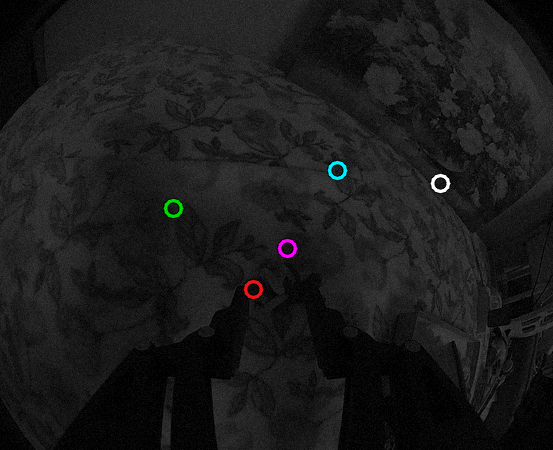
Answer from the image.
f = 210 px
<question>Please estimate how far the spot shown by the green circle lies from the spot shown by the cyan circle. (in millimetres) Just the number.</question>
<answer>197</answer>
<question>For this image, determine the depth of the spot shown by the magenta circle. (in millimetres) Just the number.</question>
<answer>193</answer>
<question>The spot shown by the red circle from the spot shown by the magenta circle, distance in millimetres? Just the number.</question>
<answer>49</answer>
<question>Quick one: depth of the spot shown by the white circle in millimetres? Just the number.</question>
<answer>347</answer>
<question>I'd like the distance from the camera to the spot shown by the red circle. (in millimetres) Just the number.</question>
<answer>170</answer>
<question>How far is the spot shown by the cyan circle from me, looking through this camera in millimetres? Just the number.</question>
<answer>253</answer>
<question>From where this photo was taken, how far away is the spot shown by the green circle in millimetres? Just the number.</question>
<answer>168</answer>
